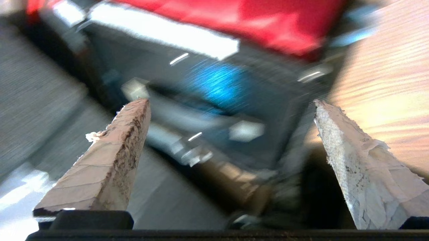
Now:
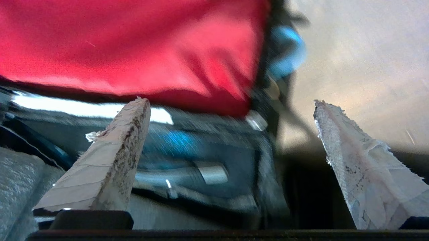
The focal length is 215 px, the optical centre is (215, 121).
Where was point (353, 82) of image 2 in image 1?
[412, 93]
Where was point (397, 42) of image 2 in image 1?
out of view
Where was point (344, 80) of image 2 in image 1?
[403, 88]
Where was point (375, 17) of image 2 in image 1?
out of view
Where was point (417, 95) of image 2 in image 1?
out of view
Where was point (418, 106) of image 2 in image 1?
out of view
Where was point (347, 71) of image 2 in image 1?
[411, 78]
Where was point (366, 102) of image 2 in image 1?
[419, 119]
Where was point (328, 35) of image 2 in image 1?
[405, 33]
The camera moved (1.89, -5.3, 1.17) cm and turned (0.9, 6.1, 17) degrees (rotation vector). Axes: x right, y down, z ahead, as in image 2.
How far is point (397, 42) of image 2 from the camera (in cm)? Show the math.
In image 1: out of view, so can't triangulate
Depth by eye ≈ 26.0 cm
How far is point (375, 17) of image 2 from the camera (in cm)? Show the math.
In image 1: out of view, so can't triangulate
Depth by eye ≈ 24.1 cm
